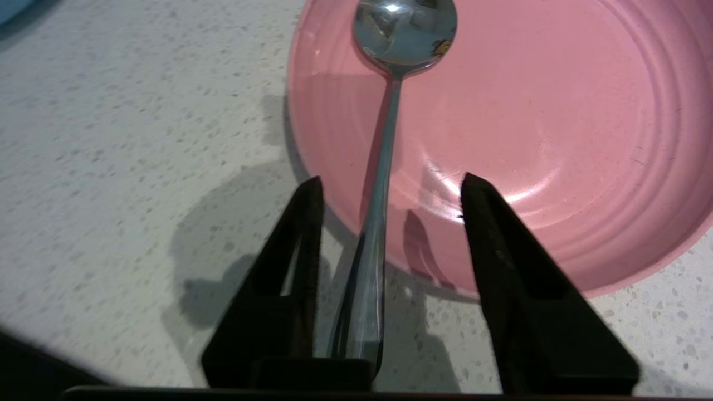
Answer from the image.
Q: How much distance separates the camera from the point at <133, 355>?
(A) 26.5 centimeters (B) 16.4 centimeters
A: (B) 16.4 centimeters
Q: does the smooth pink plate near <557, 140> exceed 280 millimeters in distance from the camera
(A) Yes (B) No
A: (B) No
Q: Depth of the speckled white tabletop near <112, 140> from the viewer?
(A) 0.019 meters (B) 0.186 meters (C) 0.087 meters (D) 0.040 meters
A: (B) 0.186 meters
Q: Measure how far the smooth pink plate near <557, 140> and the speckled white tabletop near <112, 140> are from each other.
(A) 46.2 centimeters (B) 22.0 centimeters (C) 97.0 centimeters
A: (B) 22.0 centimeters
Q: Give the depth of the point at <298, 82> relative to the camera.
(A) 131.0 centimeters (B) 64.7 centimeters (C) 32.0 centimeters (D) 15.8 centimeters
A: (D) 15.8 centimeters
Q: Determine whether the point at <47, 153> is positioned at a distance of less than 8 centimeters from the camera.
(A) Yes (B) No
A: (B) No
